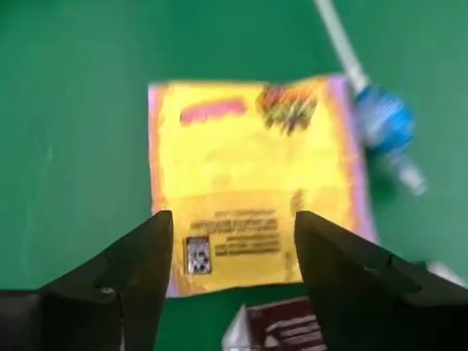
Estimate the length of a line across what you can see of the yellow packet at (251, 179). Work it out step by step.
Real size ~ 8.4 cm
Opposite edges: (150, 192), (365, 166)
Size in pixels = sqrt((365 - 150)**2 + (192 - 166)**2) = 217 px
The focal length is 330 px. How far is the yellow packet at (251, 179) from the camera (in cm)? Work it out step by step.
Distance = focal length * real size / size in pixels = 330 * 8.4 / 217 = 12.8 cm
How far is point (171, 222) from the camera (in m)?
0.098
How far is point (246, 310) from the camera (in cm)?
11.4
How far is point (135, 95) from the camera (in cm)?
13.9
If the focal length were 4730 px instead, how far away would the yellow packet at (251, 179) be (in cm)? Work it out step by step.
Distance = focal length * real size / size in pixels = 4730 * 8.4 / 217 = 183.1 cm
